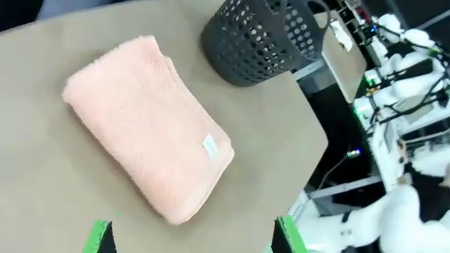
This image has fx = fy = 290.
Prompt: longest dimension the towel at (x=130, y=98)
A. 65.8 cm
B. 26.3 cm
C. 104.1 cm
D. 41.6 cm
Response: B.

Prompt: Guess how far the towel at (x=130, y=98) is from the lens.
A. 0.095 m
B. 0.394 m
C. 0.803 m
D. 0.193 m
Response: B.

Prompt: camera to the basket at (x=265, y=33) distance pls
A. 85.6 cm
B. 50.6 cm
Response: B.

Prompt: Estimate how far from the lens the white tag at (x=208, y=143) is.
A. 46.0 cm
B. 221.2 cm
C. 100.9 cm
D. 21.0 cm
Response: A.

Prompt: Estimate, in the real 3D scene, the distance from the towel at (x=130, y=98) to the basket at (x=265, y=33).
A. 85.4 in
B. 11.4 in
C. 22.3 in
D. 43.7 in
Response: B.

